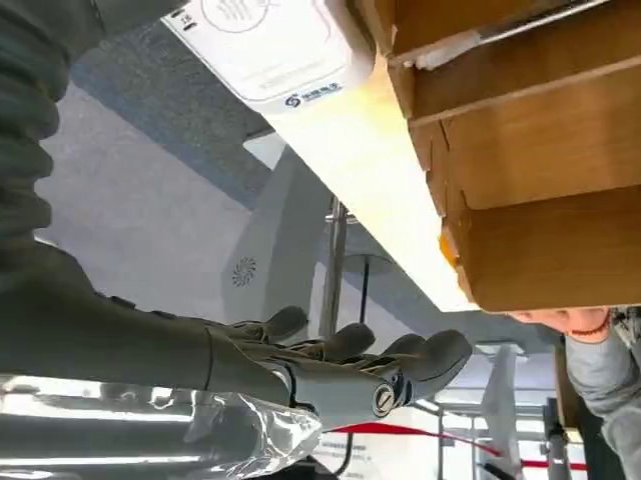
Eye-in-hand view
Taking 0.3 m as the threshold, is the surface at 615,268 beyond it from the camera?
No
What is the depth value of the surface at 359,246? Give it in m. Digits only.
2.213
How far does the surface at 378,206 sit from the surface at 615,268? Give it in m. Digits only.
0.229
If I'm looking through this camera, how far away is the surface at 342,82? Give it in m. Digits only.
0.240
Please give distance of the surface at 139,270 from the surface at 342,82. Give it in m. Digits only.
2.814
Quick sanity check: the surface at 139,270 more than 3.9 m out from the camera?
No
